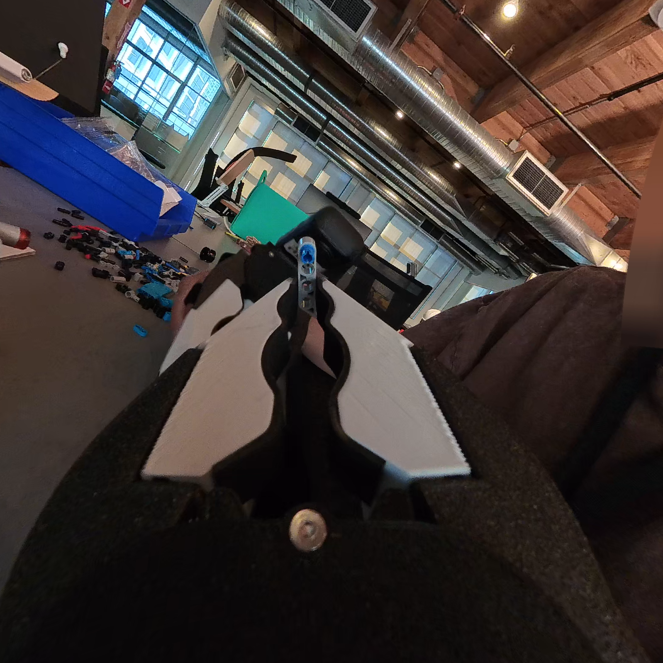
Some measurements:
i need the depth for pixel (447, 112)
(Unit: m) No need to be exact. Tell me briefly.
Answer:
Looks like 3.37m.
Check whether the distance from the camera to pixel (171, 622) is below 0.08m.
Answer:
yes
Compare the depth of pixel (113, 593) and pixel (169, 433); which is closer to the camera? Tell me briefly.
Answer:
Going with pixel (113, 593).
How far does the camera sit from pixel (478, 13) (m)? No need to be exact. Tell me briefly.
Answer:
Roughly 2.92m from the viewpoint.
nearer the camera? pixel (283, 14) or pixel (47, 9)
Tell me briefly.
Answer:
That would be pixel (47, 9).
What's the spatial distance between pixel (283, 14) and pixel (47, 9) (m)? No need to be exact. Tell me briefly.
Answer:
Roughly 5.28m.
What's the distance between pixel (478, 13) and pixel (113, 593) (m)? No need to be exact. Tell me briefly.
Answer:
About 4.29m apart.
